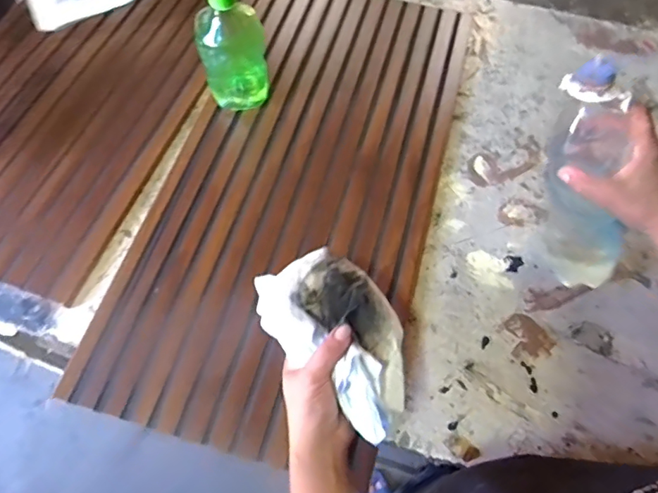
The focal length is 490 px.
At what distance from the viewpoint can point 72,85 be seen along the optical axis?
784mm

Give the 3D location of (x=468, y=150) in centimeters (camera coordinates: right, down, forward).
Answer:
(21.5, -14.8, 74.5)

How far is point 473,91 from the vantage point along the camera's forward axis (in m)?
0.797

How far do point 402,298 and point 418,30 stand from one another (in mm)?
472

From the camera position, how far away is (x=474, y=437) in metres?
0.574

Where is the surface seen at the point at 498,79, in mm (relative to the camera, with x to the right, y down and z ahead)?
(284, -281, 807)

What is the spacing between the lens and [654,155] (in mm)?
465

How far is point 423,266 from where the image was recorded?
0.663 m

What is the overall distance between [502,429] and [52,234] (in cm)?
61.9

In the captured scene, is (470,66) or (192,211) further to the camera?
(470,66)

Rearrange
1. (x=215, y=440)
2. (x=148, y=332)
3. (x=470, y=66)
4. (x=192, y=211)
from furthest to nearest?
(x=470, y=66)
(x=192, y=211)
(x=148, y=332)
(x=215, y=440)

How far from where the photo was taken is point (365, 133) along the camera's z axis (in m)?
0.721

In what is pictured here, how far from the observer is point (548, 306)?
643 millimetres

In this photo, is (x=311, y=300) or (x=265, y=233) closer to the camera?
(x=311, y=300)

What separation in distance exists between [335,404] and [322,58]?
556mm

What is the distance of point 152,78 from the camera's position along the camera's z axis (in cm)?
78.3

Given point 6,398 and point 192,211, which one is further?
point 6,398

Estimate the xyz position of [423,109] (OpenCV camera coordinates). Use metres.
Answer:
(0.144, -0.210, 0.744)

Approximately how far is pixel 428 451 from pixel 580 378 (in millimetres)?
213

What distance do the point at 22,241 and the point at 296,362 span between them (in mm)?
426

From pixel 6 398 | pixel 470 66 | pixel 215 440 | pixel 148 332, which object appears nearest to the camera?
pixel 215 440

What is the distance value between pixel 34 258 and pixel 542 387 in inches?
25.83

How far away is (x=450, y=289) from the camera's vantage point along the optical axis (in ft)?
2.132
